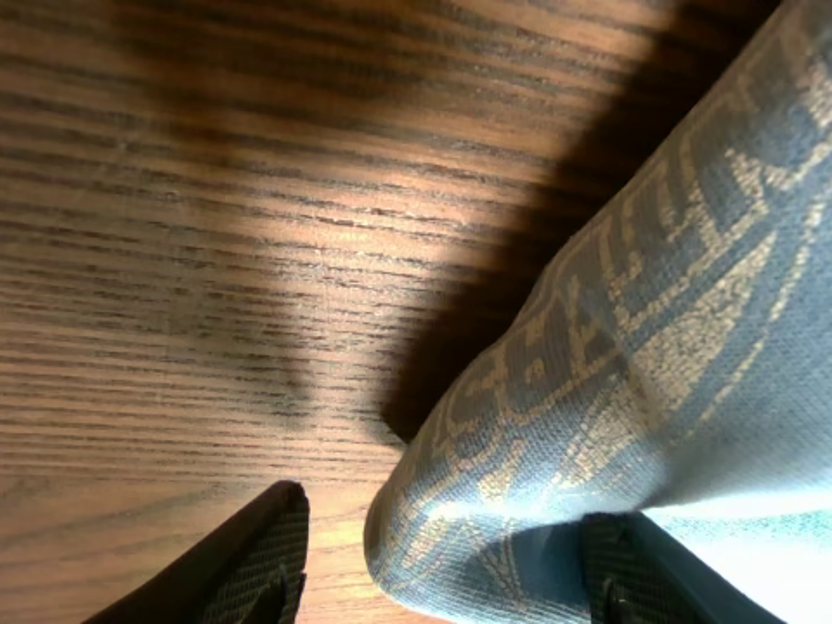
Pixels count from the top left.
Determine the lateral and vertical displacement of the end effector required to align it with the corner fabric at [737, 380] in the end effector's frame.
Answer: Right by 3.9 cm and up by 3.1 cm.
